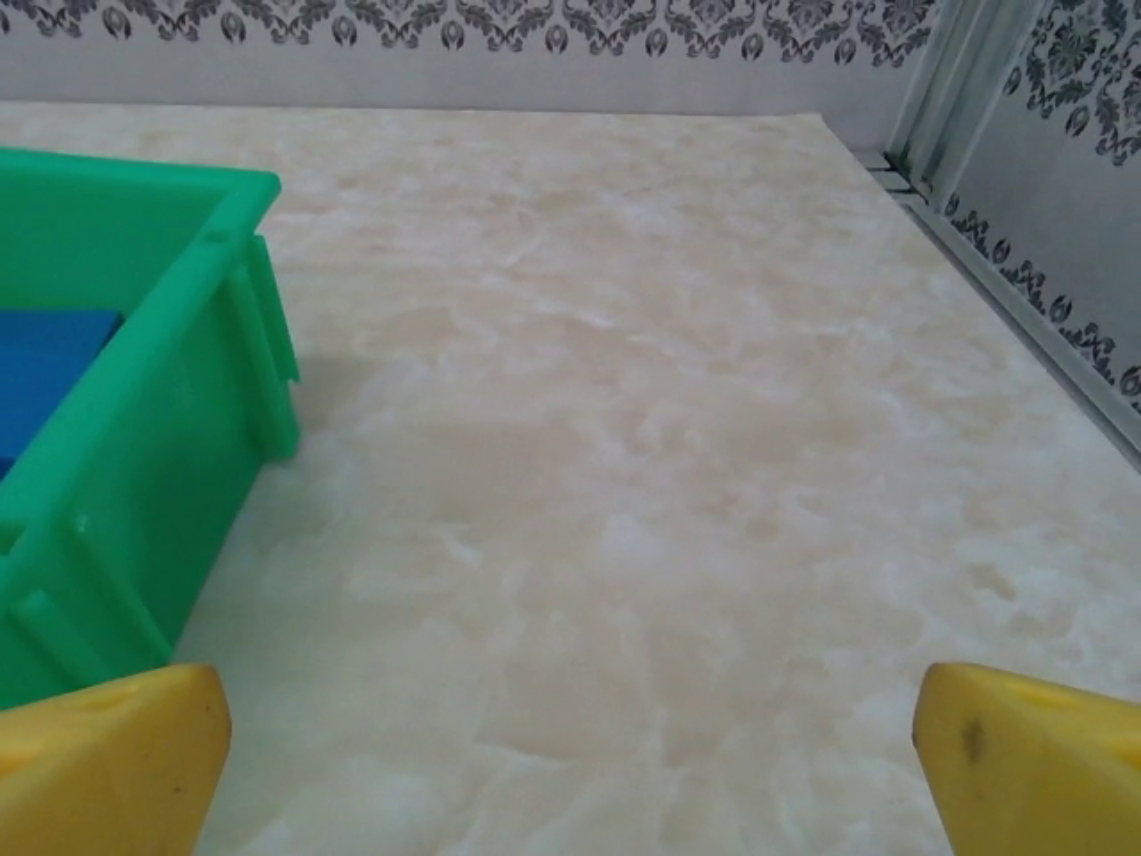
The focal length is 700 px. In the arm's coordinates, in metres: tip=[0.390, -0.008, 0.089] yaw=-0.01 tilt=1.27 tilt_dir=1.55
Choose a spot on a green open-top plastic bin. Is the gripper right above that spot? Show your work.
Green open-top plastic bin: pixel (120, 500)
Going straight down, the gripper lands: below the image
Gap right in the image: about -0.087 m
Gap up in the image: about 0.045 m
Image right, in the arm's axes = (cos(yaw), sin(yaw)) = (cos(-0.01), sin(-0.01)) = (1.000, -0.010)
Image up, in the arm's axes = (-sin(yaw), cos(yaw)) = (0.010, 1.000)
Move = gap right * image right + gap up * image up = -0.087 * (1.000, -0.010) + 0.045 * (0.010, 1.000) = (-0.087, 0.046) m
Target = tip + move = (0.390, -0.008) + (-0.087, 0.046) = (0.303, 0.038) m
Distance to move = sqrt((-0.087)^2 + 0.046^2) = 0.098 m
Lined up (within 0.02 m)? 0.098 >= 0.02, so no
